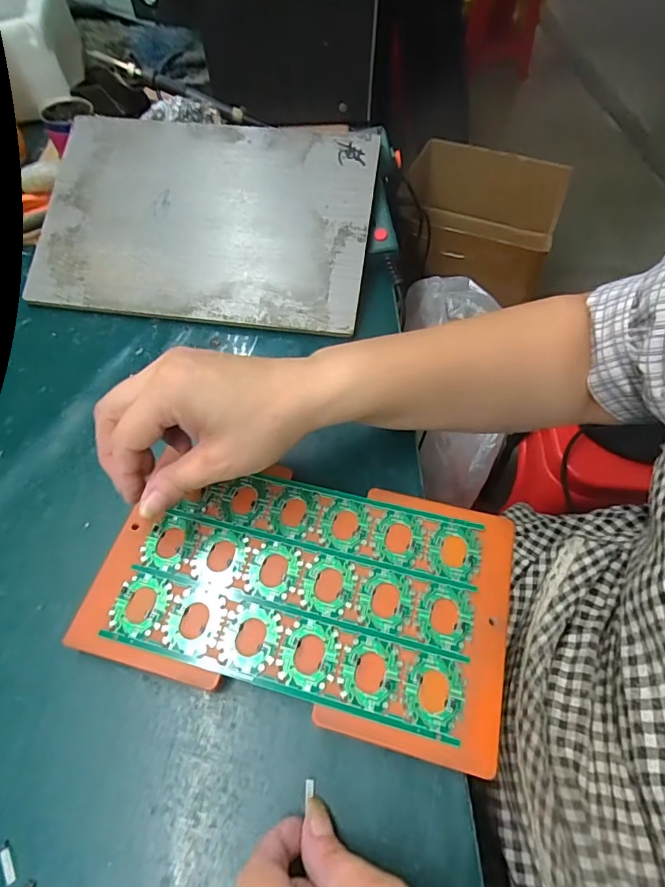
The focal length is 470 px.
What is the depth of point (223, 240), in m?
0.43
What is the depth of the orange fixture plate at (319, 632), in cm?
28.3
